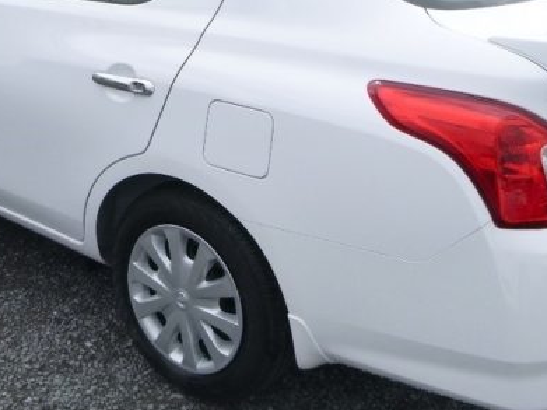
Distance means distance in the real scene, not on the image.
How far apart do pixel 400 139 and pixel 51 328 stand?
5.21 feet

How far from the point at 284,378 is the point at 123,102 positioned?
3.31ft

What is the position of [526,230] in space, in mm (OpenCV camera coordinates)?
(556, 53, 1932)

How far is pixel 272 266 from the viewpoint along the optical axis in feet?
7.37

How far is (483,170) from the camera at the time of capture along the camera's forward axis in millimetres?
1922

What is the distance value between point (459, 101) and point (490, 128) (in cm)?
9

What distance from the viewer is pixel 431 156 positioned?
1.94m

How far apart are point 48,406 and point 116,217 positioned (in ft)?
1.94

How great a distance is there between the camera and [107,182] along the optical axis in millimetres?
2570

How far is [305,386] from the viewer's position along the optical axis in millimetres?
2730

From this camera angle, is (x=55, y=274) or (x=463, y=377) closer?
(x=463, y=377)

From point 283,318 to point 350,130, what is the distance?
1.94 ft

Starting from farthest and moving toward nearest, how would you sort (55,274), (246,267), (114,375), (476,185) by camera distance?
(55,274), (114,375), (246,267), (476,185)

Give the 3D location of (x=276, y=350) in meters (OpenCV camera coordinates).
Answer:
(0.01, 0.39, 2.39)

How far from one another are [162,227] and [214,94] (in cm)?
46

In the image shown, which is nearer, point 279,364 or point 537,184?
point 537,184

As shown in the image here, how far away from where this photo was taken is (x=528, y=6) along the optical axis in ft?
7.83

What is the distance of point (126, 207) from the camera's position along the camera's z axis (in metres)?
2.58

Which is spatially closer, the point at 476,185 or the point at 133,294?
the point at 476,185

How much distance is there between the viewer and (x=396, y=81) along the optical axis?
6.64 ft

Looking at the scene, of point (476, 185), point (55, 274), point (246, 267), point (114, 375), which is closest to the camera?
point (476, 185)

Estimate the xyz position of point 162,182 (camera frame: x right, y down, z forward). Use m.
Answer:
(-0.32, -0.06, 2.44)

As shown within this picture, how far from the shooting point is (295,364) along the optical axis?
8.40 ft
